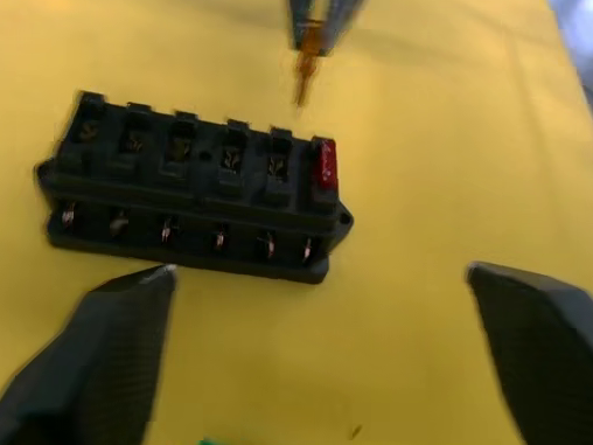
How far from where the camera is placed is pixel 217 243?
14.8 cm

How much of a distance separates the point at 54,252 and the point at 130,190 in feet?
0.131

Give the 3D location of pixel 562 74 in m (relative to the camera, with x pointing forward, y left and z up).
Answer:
(0.287, -0.161, 0.090)

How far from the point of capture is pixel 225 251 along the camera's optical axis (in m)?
0.149

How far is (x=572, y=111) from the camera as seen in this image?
0.265 m

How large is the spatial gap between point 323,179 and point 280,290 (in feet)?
0.137

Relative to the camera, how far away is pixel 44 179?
0.135 m

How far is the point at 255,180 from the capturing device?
147mm

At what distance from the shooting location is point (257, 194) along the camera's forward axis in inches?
5.66

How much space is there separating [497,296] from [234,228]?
83mm

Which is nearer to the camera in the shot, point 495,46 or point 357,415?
point 357,415

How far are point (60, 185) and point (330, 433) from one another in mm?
106

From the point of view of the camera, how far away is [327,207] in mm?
144

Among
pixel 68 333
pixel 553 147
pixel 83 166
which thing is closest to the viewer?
pixel 68 333

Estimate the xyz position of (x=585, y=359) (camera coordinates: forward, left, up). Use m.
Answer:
(0.065, -0.040, -0.019)

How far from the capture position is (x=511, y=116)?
251mm

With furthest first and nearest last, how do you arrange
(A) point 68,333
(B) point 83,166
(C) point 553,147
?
1. (C) point 553,147
2. (B) point 83,166
3. (A) point 68,333

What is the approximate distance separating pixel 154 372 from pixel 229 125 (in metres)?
0.090

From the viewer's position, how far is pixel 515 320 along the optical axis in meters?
0.084

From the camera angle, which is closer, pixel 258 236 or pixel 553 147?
pixel 258 236

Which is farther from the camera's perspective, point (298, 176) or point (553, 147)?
point (553, 147)

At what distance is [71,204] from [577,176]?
0.226m

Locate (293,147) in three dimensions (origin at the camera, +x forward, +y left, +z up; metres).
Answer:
(0.154, 0.001, 0.025)
